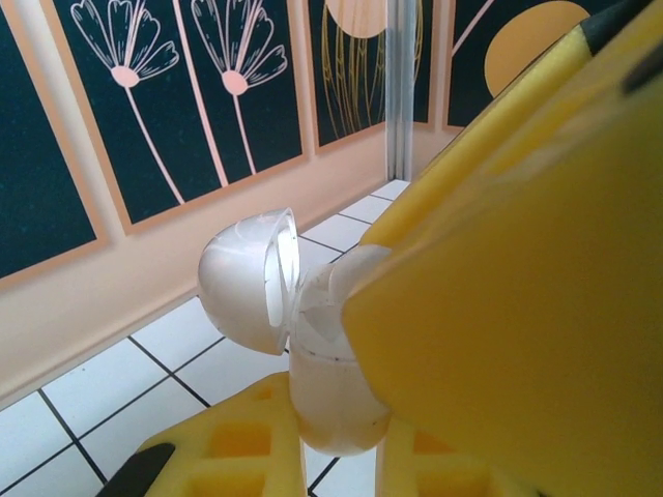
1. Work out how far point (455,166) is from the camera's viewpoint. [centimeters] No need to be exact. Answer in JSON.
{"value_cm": 8}
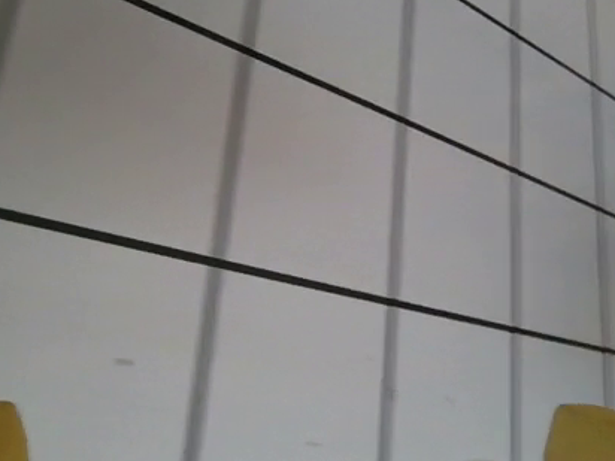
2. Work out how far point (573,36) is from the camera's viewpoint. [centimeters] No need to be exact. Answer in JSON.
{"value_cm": 45}
